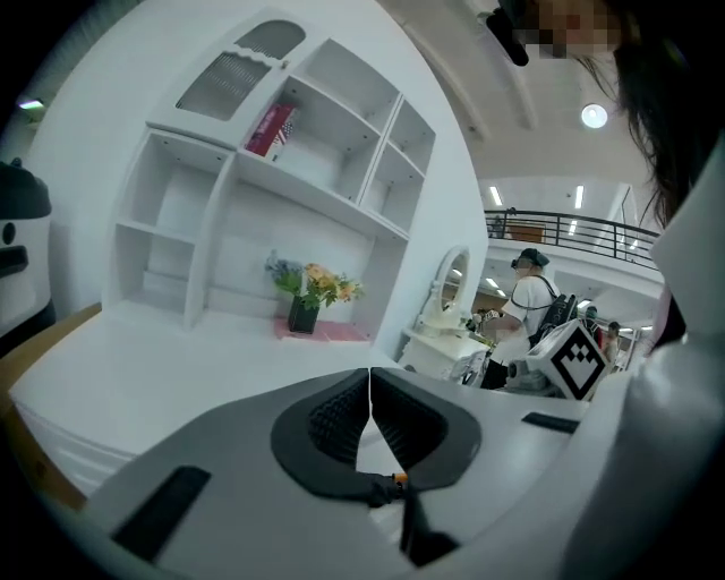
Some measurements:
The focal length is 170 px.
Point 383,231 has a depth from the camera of 28.7 in.
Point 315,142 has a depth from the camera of 23.9 in.
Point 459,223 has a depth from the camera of 58.3 in.
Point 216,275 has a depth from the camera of 20.9 in.
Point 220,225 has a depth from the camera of 18.0 in.
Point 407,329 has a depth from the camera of 51.8 in.
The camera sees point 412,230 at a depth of 29.1 in.
